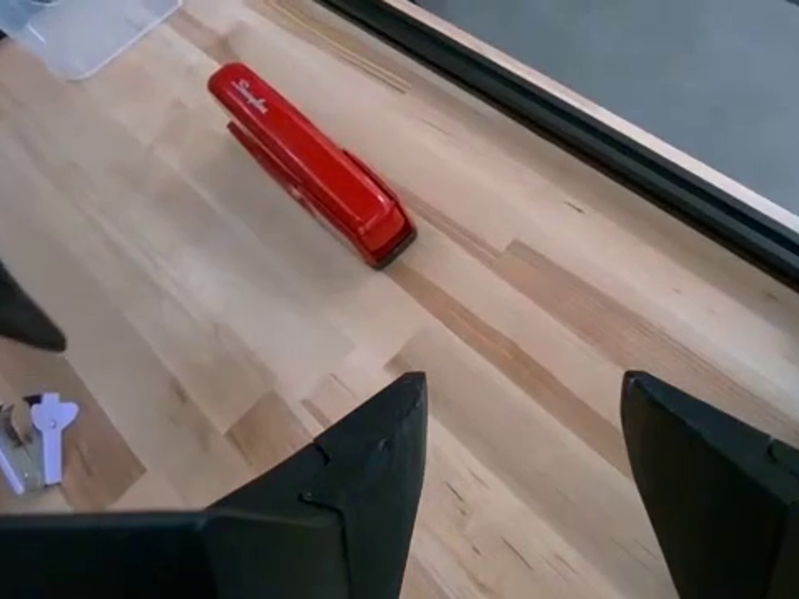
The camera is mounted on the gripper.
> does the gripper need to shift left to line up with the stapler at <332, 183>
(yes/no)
yes
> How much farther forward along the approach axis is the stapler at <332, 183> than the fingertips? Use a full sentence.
Along the gripper's pointing direction, the stapler at <332, 183> lies ahead of the fingertips by 22.5 cm.
